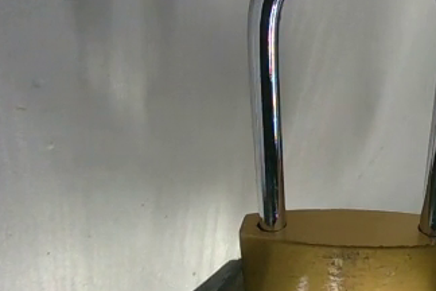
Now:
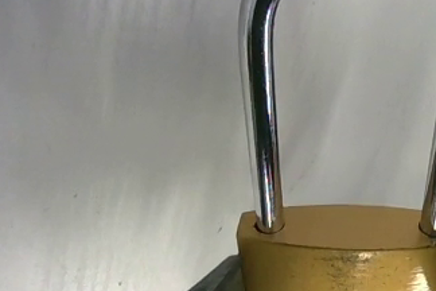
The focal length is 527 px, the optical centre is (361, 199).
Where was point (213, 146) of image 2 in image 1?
hidden
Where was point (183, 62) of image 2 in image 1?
[232, 74]
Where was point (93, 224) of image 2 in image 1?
[162, 226]
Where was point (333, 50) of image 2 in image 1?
[396, 37]
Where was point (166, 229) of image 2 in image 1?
[232, 224]
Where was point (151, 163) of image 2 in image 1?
[211, 169]
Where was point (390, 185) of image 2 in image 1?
out of view
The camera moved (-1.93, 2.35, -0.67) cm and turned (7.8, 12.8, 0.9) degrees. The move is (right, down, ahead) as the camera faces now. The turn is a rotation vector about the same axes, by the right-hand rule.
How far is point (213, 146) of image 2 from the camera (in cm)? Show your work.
In image 1: hidden, so can't triangulate
Depth ≈ 17.0 cm
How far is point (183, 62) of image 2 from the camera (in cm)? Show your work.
In image 1: (232, 74)
Lens distortion: small
Without the rotation = (232, 74) rotated by (-7.8, -12.8, -0.9) degrees = (101, 144)
Disparity in x = 101 - 183 = -82 px
Pixels from centre = 101 - 361 = -260 px
Depth = (focal length × move right - pixels from centre × move ahead) / disparity = (527 × (-1.93) - (-260) × (-0.67)) / (-82) = (-1017.11 - 174.2) / (-82) = -1191.31 / (-82) = 14.5 cm
